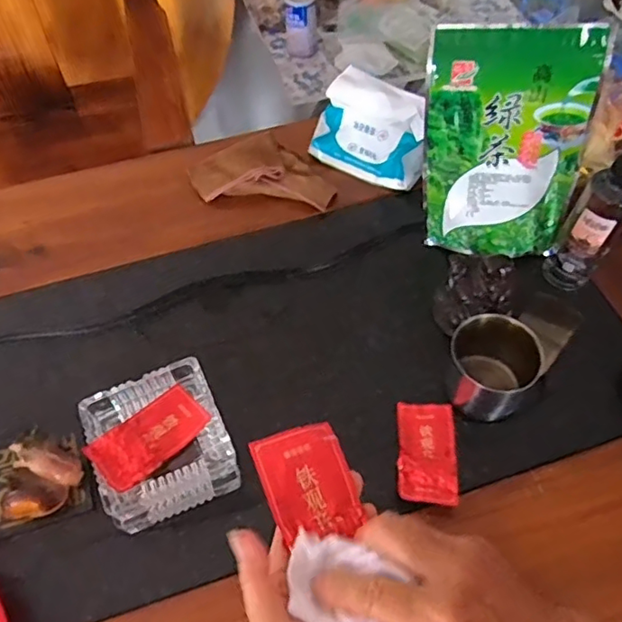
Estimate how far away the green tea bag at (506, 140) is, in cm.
64.7
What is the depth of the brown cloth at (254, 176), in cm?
79.3
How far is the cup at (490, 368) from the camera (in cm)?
59.7
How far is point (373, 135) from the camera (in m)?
0.76
